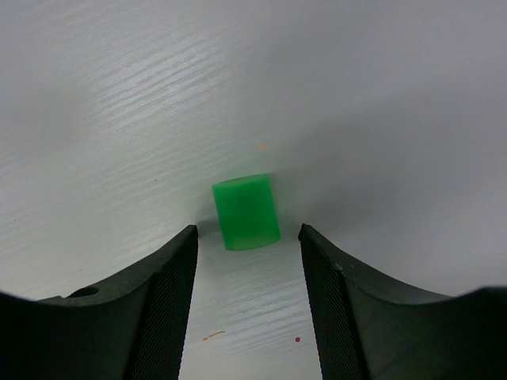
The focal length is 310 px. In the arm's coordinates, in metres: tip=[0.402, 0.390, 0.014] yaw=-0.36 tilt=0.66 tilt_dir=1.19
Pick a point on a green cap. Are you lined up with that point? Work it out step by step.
Green cap: at (243, 199)
Spot straight below the gripper: (248, 234)
Error right in the image ≈ -0.002 m
Error up in the image ≈ 0.020 m
Image right, in the arm's axes = (cos(yaw), sin(yaw)) = (cos(-0.36), sin(-0.36)) = (0.936, -0.352)
Image up, in the arm's axes = (-sin(yaw), cos(yaw)) = (0.352, 0.936)
Move = error right × image right + error up × image up = -0.002 × (0.936, -0.352) + 0.020 × (0.352, 0.936) = (0.005, 0.019) m
Target = tip + move = (0.402, 0.390) + (0.005, 0.019) = (0.407, 0.409) m
Length of the move = √(0.005² + 0.019²) = 0.01965 m
Lined up (within 0.02 m)? 0.01965 < 0.02, so yes
